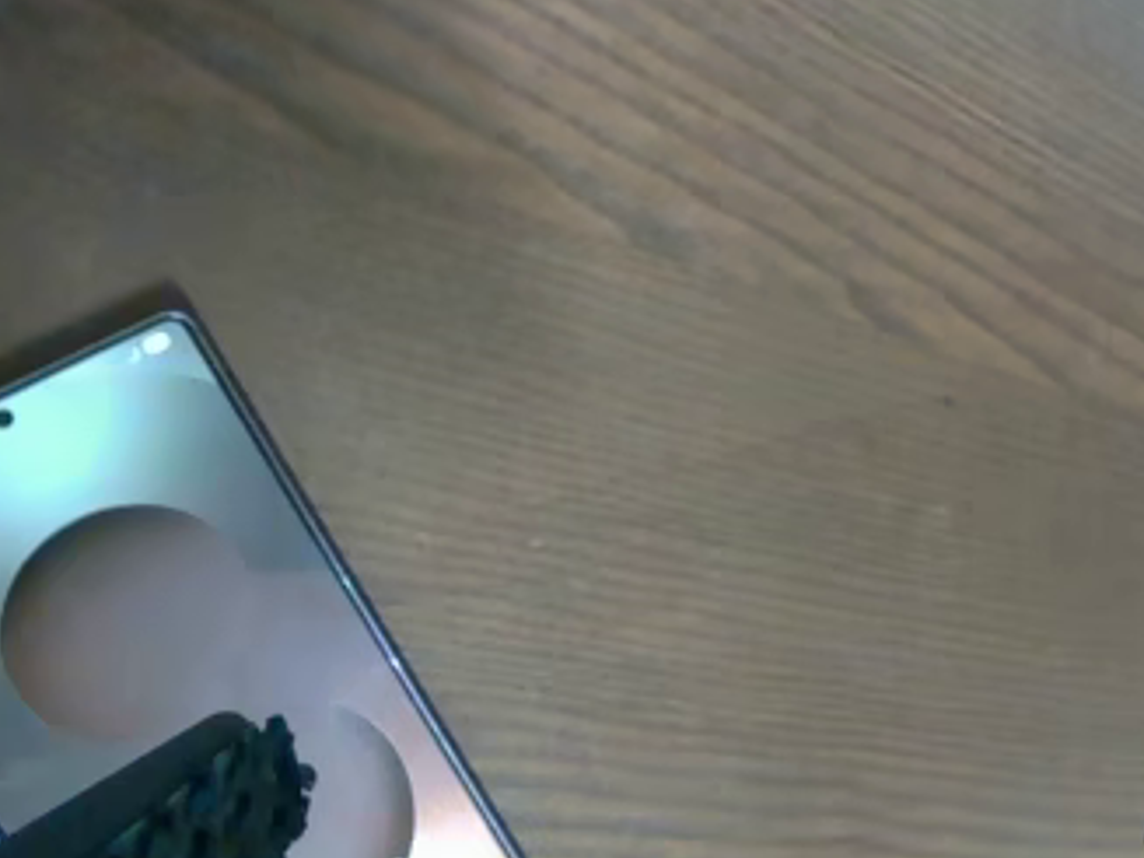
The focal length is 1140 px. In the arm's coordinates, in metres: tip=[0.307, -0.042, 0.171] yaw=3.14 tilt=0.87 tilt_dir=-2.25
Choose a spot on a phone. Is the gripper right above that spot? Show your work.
Phone: at (71, 565)
Spot straight below the gripper: (211, 662)
Error right in the picture ~ -0.028 m
Error up in the picture ~ 0.019 m
Picture right, in the arm's axes = (cos(yaw), sin(yaw)) = (cos(3.14), sin(3.14)) = (-1.000, 0.002)
Picture up, in the arm's axes = (-sin(yaw), cos(yaw)) = (-0.002, -1.000)
Move = error right * picture right + error up * picture up = -0.028 * (-1.000, 0.002) + 0.019 * (-0.002, -1.000) = (0.028, -0.019) m
Target = tip + move = (0.307, -0.042) + (0.028, -0.019) = (0.335, -0.061) m
Distance to move = sqrt(0.028**2 + (-0.019)**2) = 0.034 m
Lined up (within 0.02 m)? 0.034 >= 0.02, so no
